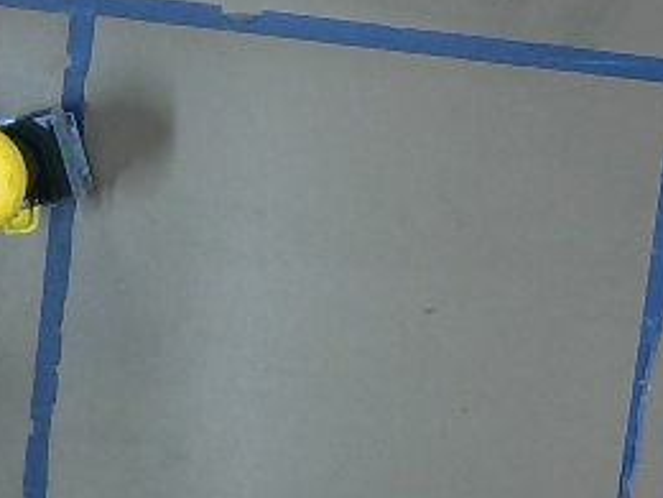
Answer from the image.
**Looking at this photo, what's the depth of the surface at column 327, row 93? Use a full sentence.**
Seen from the camera, the surface at column 327, row 93 lies at a depth of 47.9 centimetres.

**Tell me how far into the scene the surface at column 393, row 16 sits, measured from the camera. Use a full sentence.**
The surface at column 393, row 16 has a depth from the camera of 47.0 centimetres.

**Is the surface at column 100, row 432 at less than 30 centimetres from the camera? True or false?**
false

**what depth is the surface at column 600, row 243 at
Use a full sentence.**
The distance from the camera to the surface at column 600, row 243 is 47.6 centimetres.

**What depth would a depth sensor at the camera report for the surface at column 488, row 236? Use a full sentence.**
The range from the camera to the surface at column 488, row 236 is 48.1 centimetres.

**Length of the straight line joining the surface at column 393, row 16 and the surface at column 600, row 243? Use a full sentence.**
Going straight from the surface at column 393, row 16 to the surface at column 600, row 243 covers 12.5 centimetres.

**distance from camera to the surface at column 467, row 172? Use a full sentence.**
Measured from the camera, the surface at column 467, row 172 is 47.8 centimetres away.

